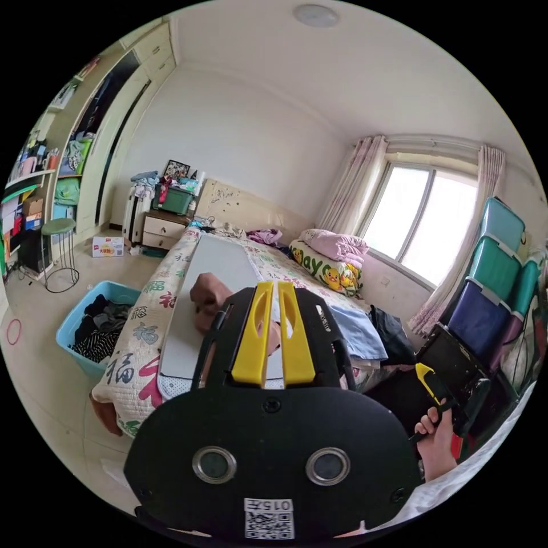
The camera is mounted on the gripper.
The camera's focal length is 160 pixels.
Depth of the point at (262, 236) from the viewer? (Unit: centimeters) 231.6 cm
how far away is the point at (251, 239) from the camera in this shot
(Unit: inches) 88.8 in
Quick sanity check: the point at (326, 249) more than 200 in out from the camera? no
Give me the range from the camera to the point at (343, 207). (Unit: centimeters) 220.9 cm
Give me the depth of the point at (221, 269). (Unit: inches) 40.7 in
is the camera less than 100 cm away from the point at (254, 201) no
